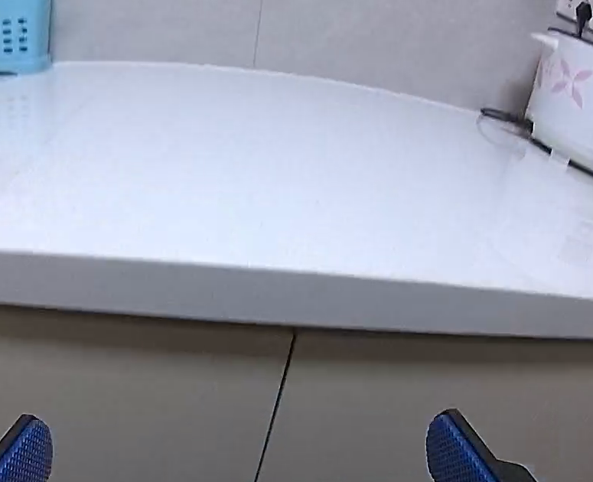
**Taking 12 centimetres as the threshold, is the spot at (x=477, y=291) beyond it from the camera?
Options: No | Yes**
Yes

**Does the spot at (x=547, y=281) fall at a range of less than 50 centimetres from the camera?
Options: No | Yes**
Yes

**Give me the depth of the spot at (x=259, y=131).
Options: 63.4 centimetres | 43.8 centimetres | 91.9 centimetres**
43.8 centimetres

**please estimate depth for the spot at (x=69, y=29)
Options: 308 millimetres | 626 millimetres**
626 millimetres

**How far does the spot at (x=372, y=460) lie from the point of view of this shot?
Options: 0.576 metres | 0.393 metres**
0.393 metres

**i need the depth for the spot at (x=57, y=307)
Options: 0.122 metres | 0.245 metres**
0.245 metres

